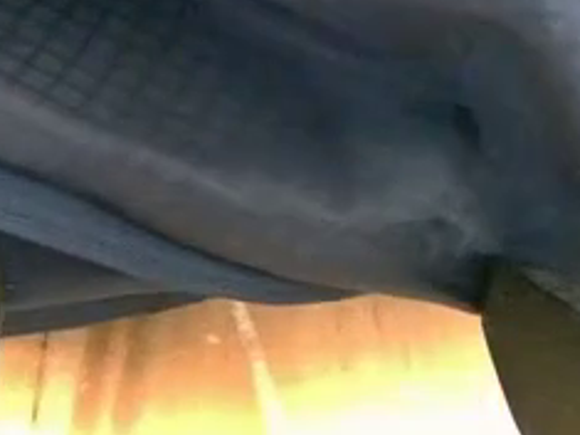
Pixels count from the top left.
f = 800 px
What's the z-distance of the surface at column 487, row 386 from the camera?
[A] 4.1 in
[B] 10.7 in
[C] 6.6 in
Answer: C
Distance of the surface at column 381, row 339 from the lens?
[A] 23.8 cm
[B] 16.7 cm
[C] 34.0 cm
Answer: B
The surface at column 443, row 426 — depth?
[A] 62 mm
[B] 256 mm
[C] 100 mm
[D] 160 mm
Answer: D
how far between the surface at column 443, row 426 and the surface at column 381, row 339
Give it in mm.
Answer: 20 mm
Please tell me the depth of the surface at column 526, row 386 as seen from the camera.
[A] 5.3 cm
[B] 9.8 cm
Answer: B
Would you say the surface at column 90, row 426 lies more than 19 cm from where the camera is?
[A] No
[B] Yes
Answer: A
